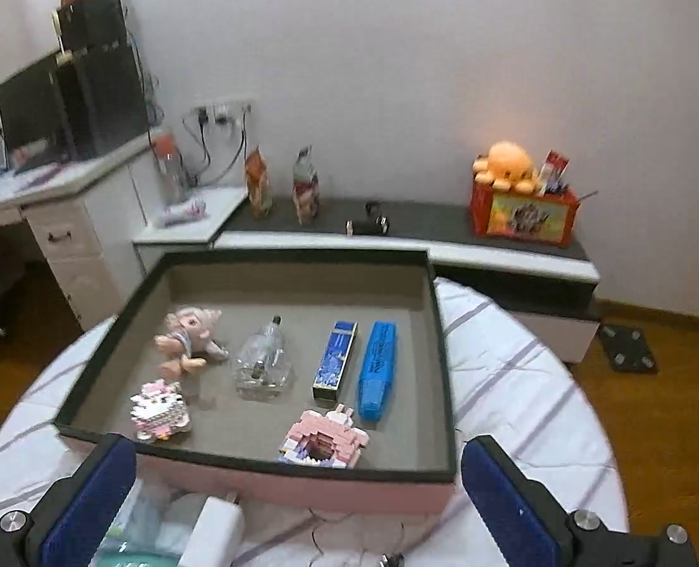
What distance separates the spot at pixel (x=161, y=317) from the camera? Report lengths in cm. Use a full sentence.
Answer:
Relative to the camera, the spot at pixel (x=161, y=317) sits at a depth of 37.7 cm.
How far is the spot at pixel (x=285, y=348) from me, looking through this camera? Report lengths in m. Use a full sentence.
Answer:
The spot at pixel (x=285, y=348) appears at a camera distance of 0.324 m.
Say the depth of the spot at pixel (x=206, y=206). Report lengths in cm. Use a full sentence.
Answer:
From where the picture was taken, the spot at pixel (x=206, y=206) is about 130.1 cm away.
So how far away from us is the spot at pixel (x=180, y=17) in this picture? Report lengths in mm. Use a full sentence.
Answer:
The distance between the lens and the spot at pixel (x=180, y=17) is 1046 mm.
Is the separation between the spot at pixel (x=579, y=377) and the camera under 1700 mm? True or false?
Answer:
True
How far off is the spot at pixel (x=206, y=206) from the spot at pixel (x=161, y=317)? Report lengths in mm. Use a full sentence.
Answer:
The spot at pixel (x=161, y=317) and the spot at pixel (x=206, y=206) sit about 1022 mm from each other.
